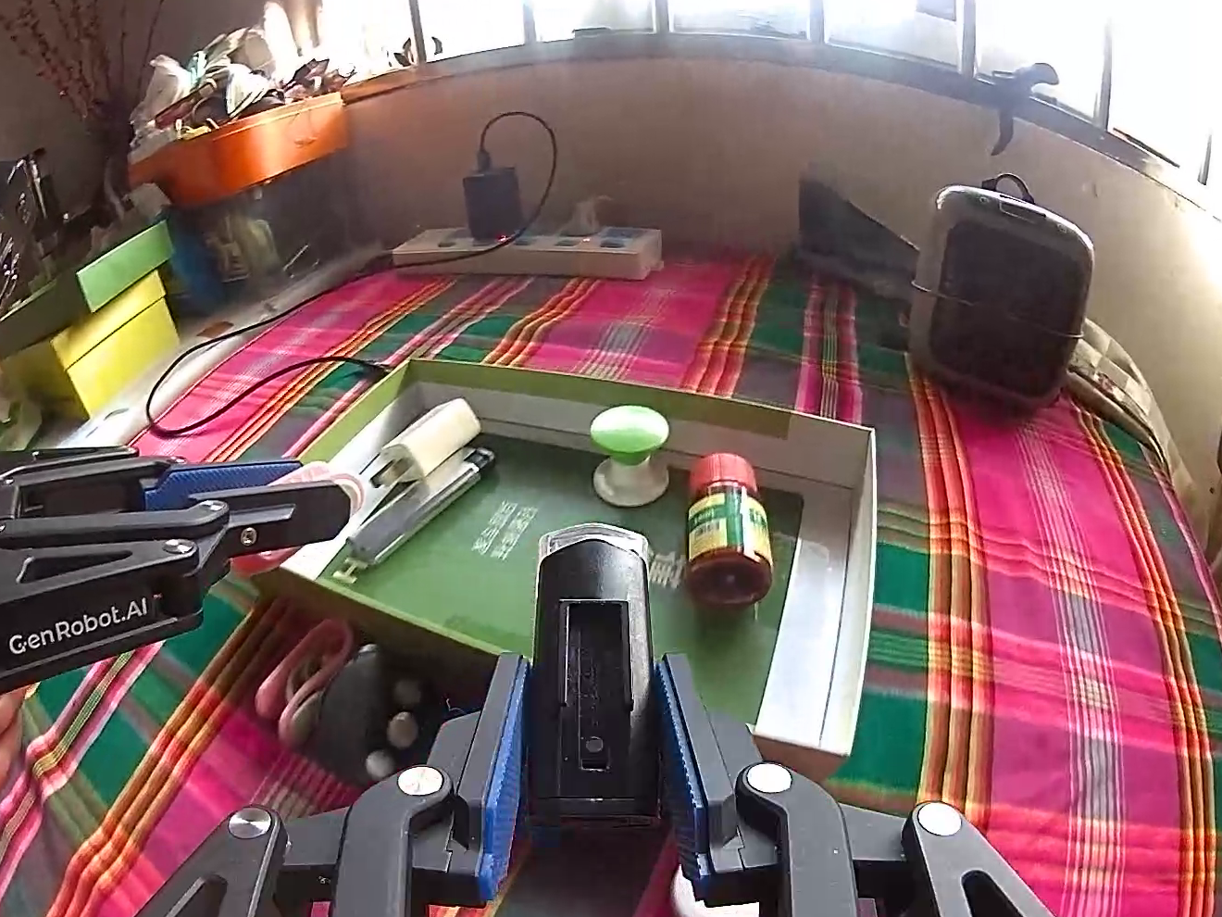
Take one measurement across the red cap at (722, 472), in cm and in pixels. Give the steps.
Actual span ≈ 2.6 cm
Endpoints: (690, 475), (754, 471)
Span in the image = sqrt((754 - 690)^2 + (475 - 471)^2) = 64 px
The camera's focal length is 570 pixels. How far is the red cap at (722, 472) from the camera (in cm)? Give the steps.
Distance = focal length * actual span / span in the image = 570 * 2.6 / 64 = 23.2 cm
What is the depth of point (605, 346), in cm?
35.8
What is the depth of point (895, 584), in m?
0.212
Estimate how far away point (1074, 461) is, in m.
0.260
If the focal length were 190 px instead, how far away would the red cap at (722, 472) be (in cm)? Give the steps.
Distance = focal length * actual span / span in the image = 190 * 2.6 / 64 = 7.7 cm
